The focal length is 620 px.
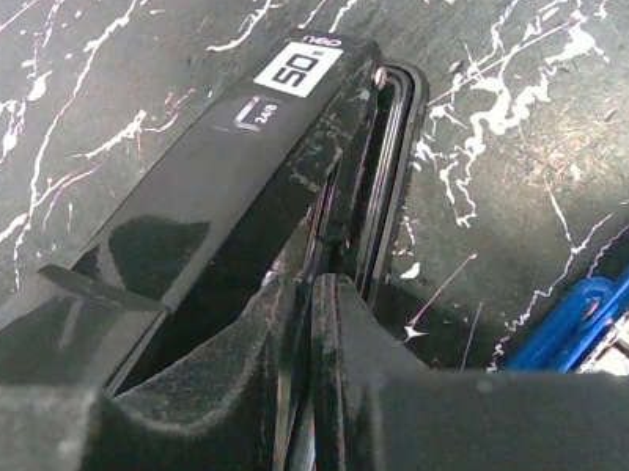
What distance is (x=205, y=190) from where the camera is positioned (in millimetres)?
110

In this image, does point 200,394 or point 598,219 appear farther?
point 598,219

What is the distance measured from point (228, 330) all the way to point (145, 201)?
2.7cm

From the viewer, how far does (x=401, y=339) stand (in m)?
0.17

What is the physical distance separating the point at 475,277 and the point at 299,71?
0.07m

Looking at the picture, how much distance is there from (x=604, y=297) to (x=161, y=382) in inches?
3.72

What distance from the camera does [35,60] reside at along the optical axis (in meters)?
0.22

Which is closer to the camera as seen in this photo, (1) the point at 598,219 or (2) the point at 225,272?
(2) the point at 225,272

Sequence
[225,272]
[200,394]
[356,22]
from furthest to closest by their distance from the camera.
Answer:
[356,22], [225,272], [200,394]

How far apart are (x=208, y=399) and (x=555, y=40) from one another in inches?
4.98

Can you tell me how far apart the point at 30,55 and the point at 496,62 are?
0.537 feet

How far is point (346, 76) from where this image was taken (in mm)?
132

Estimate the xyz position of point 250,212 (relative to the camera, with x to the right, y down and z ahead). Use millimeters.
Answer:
(-11, -4, 107)

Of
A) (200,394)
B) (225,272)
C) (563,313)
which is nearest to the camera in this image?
(200,394)

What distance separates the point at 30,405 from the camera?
0.03 metres

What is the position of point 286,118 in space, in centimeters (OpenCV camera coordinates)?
(-0.5, -2.3, 12.1)

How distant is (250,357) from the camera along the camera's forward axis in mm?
92

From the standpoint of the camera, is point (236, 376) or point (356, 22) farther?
point (356, 22)

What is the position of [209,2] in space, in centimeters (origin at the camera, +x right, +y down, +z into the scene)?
(-3.3, -7.3, 19.2)

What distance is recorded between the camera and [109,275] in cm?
10.1

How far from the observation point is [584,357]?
12.4 cm

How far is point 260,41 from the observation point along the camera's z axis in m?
0.18

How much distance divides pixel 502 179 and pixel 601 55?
0.126 ft
